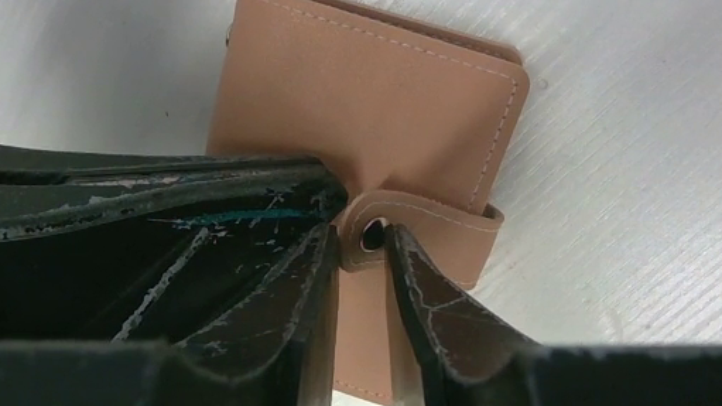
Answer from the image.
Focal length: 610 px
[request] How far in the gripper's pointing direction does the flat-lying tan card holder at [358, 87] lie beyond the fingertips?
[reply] 2.8cm.
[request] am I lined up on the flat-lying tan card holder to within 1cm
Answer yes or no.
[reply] No.
